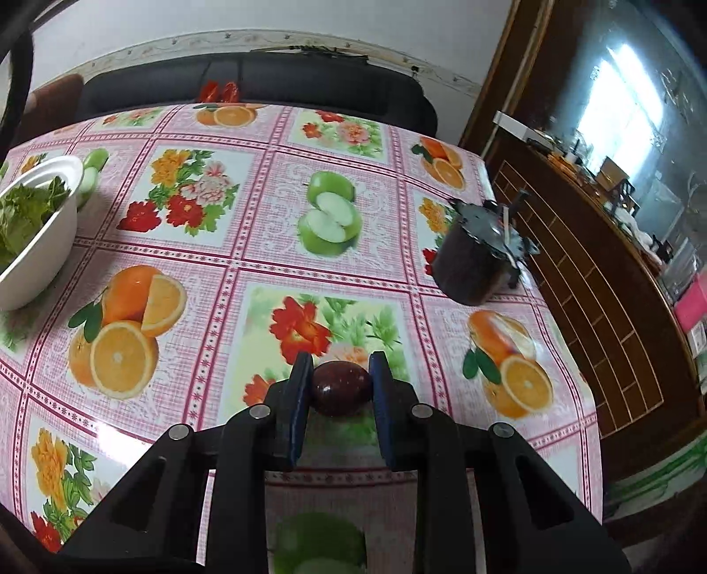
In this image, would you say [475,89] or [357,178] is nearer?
[357,178]

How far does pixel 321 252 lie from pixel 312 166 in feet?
0.294

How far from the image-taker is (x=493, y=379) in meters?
0.145

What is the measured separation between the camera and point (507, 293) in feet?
0.671

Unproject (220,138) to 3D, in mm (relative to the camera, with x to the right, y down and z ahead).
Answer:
(-111, -141, 207)

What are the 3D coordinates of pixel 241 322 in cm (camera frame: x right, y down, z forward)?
(-5.5, 1.8, 14.3)

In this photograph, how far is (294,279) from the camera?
17.1cm

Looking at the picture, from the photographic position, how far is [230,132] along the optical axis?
21.2 centimetres

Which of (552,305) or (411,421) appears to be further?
(552,305)

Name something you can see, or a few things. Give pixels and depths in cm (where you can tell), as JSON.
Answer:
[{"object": "black sofa", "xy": [248, 84], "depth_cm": 81.7}, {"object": "white bowl", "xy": [49, 234]}, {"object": "fruit-print tablecloth", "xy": [265, 247], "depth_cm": 18.0}, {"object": "wooden cabinet", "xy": [597, 274]}, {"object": "dark red round fruit", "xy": [341, 387], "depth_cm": 9.8}, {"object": "dark round container", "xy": [477, 261], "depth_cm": 16.2}]

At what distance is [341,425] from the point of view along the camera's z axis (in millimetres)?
115

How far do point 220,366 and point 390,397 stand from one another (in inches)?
3.38

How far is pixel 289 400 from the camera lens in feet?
0.271

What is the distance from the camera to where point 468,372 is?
147 millimetres

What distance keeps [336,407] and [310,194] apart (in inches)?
6.62

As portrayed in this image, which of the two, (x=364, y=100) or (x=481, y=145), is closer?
(x=364, y=100)

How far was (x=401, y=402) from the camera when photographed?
8.4 cm

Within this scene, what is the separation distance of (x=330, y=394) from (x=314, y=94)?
117.6 centimetres
